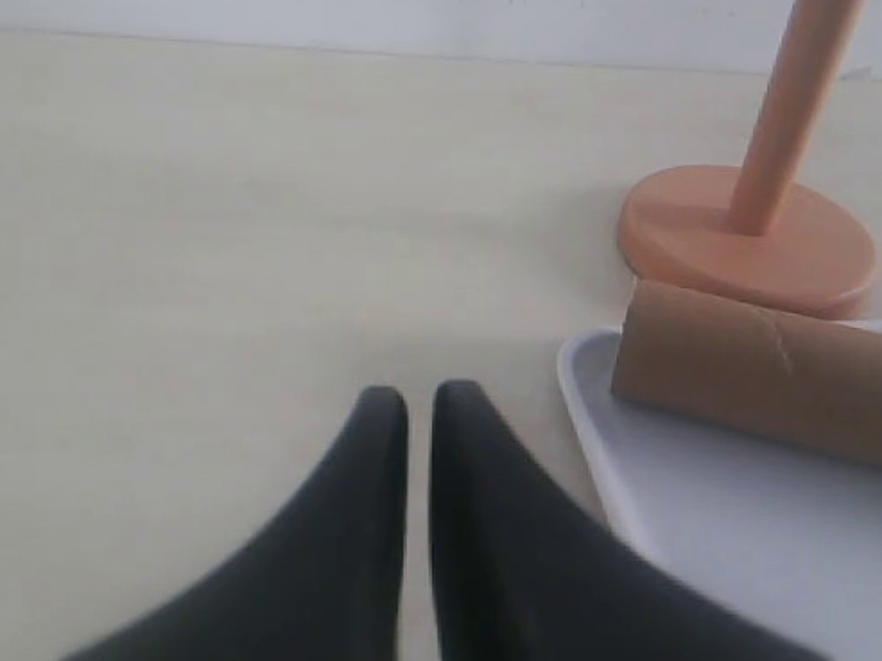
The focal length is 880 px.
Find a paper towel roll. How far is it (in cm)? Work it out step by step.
Location: (843, 391)
Endpoints: (801, 445), (830, 323)
Span in pixels = sqrt((830 - 801)^2 + (445 - 323)^2) = 125 px
Physical span: about 4.9 cm
Depth = focal length * physical span / span in pixels = 880 * 4.9 / 125 = 34.5 cm
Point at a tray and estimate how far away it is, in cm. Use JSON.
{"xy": [866, 565], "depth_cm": 31.6}
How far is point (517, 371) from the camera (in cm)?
39.1
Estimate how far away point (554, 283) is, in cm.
44.7
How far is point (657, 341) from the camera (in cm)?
34.5
